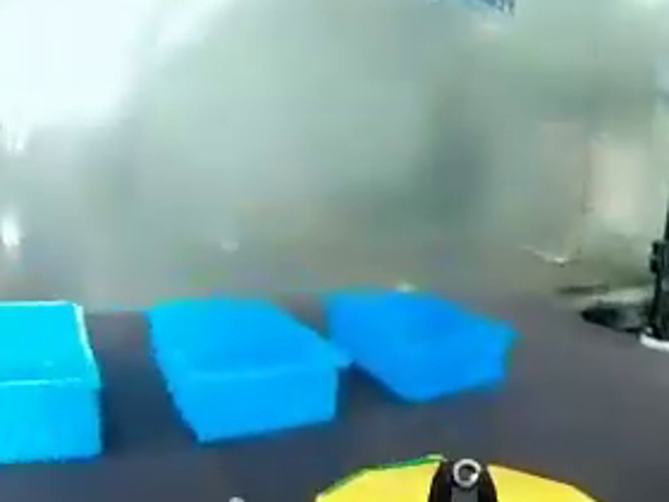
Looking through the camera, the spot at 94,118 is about 52cm away.
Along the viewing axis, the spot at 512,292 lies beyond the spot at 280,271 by 25cm.
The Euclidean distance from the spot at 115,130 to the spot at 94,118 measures 3cm.
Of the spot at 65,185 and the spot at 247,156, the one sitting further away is the spot at 247,156.
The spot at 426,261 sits 81cm from the camera.
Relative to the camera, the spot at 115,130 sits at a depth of 53cm.
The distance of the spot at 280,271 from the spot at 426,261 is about 26cm.
